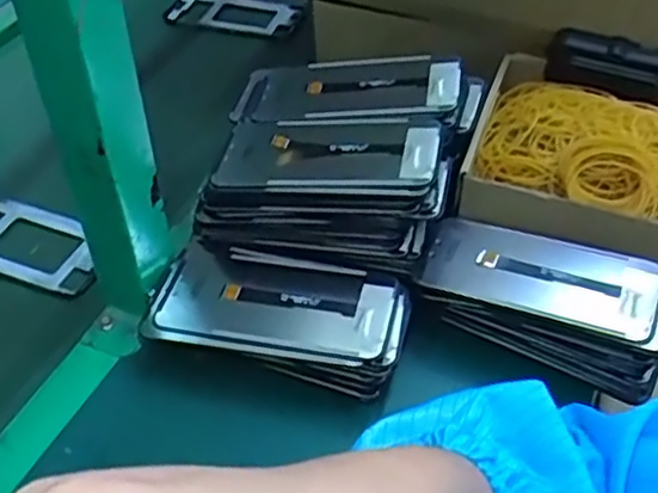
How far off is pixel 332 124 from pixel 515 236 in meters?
0.153

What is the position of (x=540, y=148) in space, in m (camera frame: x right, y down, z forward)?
(0.159, -0.074, 0.575)

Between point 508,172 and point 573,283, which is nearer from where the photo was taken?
point 573,283

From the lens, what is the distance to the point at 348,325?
50.0 centimetres

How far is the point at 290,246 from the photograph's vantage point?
1.829ft

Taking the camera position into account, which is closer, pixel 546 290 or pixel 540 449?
pixel 540 449

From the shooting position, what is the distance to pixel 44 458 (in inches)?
18.75

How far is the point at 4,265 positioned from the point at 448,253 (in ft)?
1.160

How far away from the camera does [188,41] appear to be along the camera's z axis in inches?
36.21

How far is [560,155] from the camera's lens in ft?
1.826

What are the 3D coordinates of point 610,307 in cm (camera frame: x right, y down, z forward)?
(18.5, 4.0, 50.1)

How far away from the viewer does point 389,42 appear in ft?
2.424

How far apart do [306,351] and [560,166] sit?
0.764 feet

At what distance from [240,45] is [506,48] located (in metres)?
0.341

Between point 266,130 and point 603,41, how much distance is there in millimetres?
297

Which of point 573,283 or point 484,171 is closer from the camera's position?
point 573,283

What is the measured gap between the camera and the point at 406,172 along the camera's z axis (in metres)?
0.497

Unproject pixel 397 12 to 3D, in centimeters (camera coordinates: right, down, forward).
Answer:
(6.5, -22.4, 73.0)

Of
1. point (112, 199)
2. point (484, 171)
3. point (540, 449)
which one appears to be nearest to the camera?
point (540, 449)

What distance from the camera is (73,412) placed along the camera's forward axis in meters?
0.500

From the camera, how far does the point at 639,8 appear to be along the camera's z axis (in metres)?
0.617

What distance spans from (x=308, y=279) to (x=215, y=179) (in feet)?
0.326

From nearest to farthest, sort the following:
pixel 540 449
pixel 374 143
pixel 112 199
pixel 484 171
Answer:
pixel 540 449
pixel 112 199
pixel 374 143
pixel 484 171
